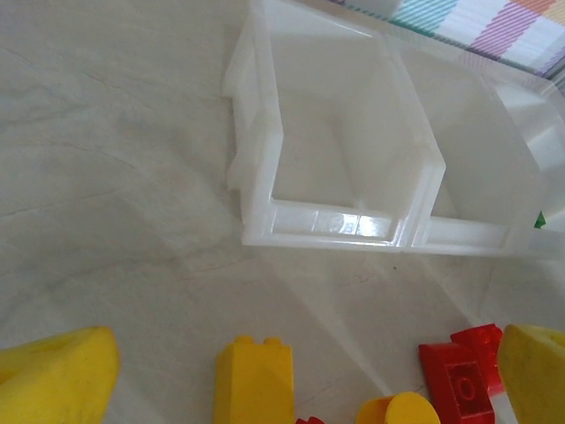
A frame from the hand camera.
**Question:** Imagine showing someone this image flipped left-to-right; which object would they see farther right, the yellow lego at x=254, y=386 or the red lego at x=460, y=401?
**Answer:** the yellow lego

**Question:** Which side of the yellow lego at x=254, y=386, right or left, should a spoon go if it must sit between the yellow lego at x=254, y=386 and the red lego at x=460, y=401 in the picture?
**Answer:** right

